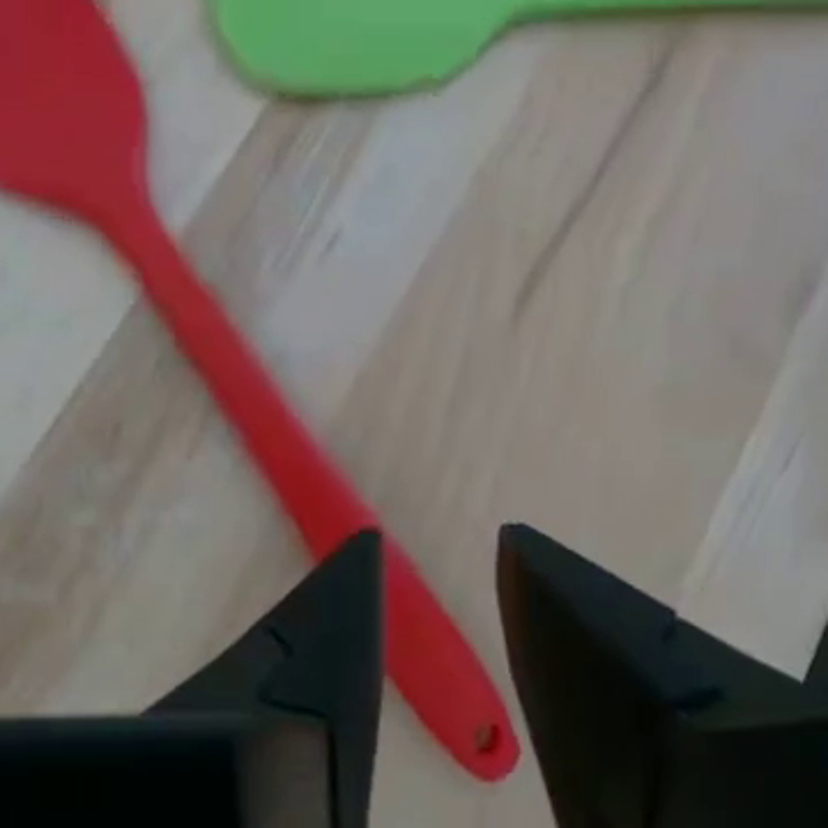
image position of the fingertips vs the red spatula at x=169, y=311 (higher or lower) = lower
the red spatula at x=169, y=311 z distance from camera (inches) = 5
